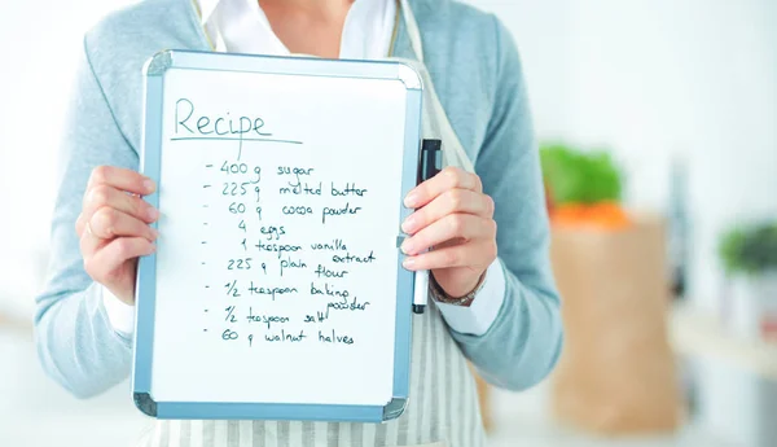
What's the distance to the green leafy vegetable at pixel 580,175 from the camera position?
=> About 2.14 m.
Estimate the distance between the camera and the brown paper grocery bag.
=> The camera is 2.06 m from the brown paper grocery bag.
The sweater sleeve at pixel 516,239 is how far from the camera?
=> Its depth is about 1.28 m.
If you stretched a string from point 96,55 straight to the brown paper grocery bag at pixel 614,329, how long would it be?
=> My estimate is 1.10 m.
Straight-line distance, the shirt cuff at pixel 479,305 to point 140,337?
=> roughly 0.30 m
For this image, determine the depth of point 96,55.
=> It's roughly 1.21 m from the lens.
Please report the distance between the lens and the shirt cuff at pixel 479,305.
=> Maybe 1.20 m.
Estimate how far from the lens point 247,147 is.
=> Around 1.14 m.
